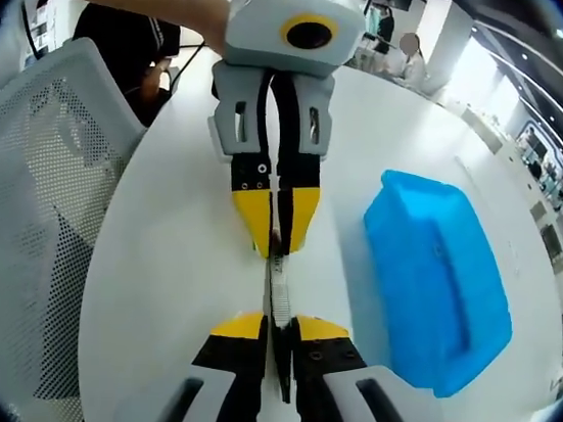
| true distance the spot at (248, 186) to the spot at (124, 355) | 13.9 centimeters. |
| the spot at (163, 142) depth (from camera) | 20.5 centimeters. |
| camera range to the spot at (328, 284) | 14.5 centimeters. |
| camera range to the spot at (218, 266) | 13.9 centimeters. |
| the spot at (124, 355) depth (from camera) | 8.6 centimeters. |
